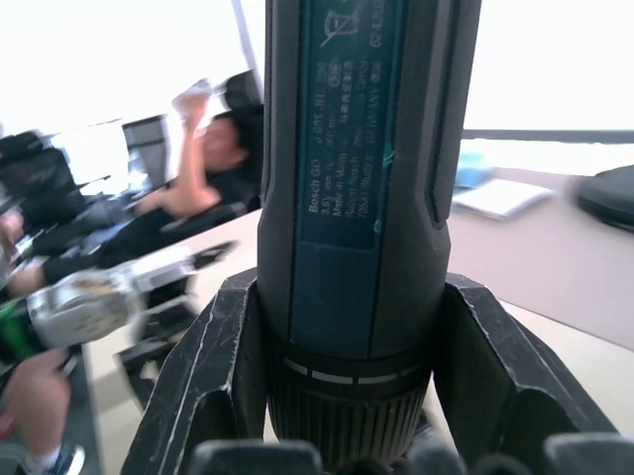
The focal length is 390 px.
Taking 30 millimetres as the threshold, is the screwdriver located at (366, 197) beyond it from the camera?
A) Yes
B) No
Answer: A
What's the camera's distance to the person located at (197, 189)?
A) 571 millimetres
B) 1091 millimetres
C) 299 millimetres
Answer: B
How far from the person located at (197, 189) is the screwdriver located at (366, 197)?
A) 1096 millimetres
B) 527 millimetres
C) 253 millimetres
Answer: A
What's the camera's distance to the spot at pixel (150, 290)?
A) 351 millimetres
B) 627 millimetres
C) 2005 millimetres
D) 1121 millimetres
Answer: A
